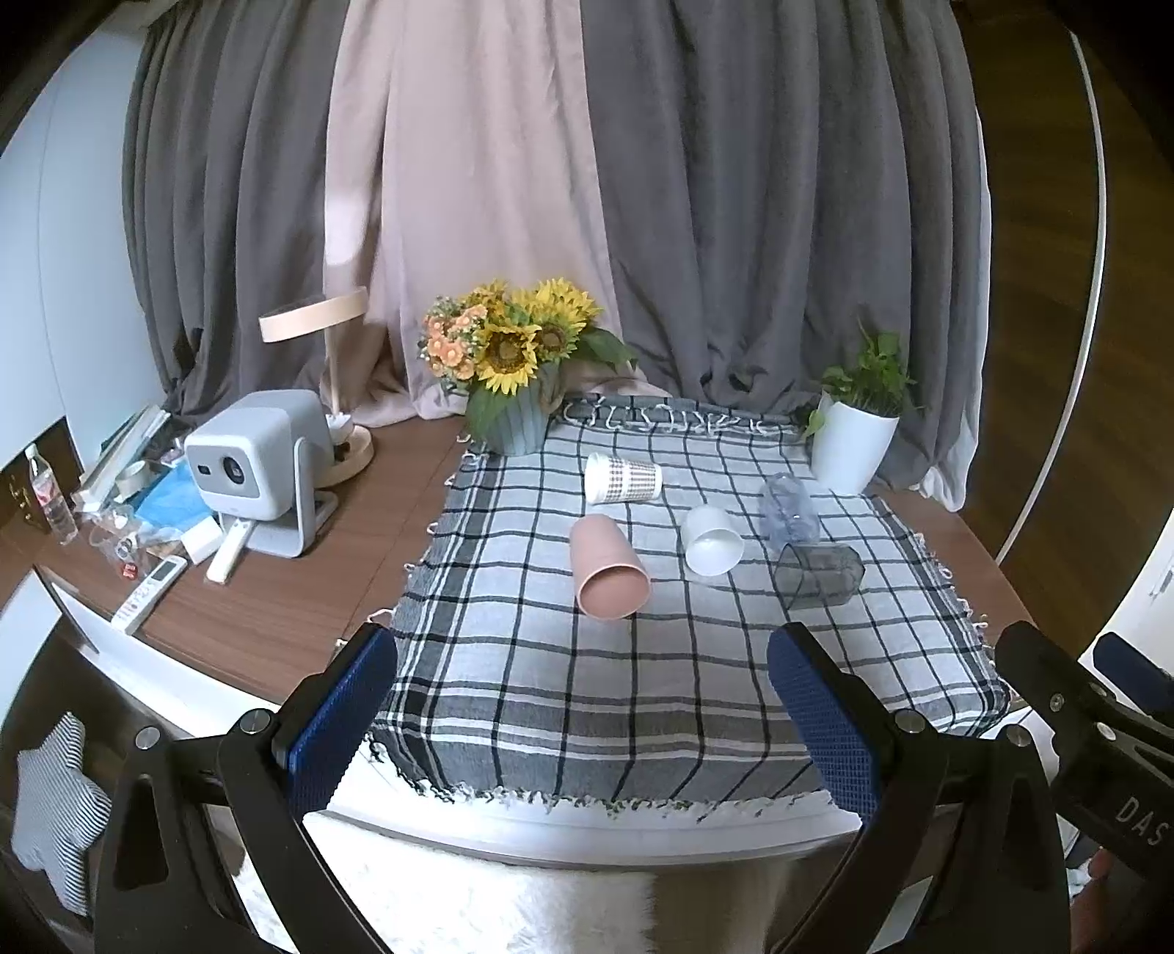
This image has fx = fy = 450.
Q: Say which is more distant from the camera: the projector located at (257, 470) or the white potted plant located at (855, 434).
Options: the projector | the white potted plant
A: the white potted plant
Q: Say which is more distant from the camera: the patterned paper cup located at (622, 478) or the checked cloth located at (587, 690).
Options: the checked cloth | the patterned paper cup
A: the patterned paper cup
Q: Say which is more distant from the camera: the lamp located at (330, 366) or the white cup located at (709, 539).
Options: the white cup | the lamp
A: the lamp
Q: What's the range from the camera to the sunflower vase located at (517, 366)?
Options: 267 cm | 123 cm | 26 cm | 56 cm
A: 56 cm
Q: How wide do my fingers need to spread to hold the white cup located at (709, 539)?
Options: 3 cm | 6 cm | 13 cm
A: 6 cm
